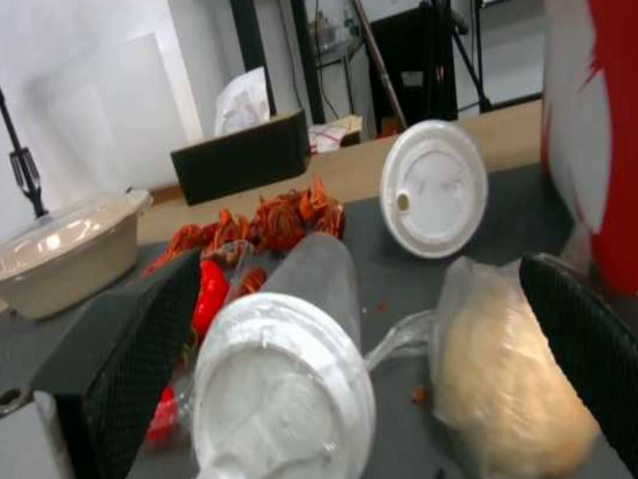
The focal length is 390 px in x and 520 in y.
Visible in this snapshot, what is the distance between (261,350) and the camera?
0.561 ft

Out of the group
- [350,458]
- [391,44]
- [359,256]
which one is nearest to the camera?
[350,458]

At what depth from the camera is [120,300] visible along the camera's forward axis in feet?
0.301

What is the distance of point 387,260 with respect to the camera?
375 mm

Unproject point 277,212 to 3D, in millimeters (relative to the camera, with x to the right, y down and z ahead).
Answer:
(-50, -24, 468)

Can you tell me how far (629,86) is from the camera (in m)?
0.166

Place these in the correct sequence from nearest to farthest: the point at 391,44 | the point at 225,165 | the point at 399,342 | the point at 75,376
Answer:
the point at 75,376, the point at 399,342, the point at 225,165, the point at 391,44

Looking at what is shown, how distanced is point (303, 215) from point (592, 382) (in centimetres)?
38.1

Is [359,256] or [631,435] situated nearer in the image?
[631,435]

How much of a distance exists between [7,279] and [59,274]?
4.9 cm

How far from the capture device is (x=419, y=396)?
0.778ft

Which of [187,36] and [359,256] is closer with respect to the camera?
[359,256]

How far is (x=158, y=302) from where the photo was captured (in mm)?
95

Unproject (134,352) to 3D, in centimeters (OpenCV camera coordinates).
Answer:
(-4.0, 1.8, 8.4)

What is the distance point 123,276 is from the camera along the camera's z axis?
1.760 feet

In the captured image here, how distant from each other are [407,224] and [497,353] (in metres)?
0.176

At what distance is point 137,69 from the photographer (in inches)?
28.80

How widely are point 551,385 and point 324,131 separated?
117.4 centimetres

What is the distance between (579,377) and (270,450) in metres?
0.128

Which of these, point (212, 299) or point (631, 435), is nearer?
point (631, 435)

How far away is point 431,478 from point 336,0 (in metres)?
2.741

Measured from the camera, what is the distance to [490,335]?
0.606 feet

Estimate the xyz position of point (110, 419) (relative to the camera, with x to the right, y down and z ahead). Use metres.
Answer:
(-0.041, 0.026, 0.076)
